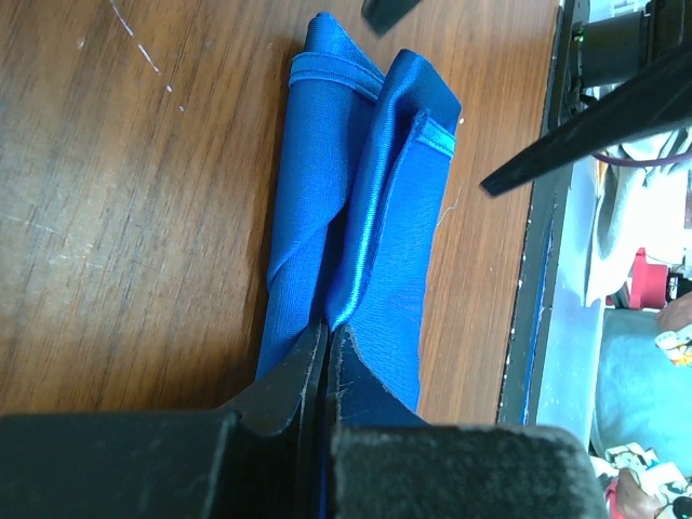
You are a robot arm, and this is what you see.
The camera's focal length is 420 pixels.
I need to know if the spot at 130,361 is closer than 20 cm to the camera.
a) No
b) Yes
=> b
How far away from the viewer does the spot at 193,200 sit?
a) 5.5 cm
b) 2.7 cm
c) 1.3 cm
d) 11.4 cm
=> d
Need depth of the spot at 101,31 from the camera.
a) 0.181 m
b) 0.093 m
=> b
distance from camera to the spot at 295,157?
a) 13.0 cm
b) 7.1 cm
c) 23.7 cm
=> a
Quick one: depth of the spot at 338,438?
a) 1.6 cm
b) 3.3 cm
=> b
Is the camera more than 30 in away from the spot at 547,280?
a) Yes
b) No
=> b
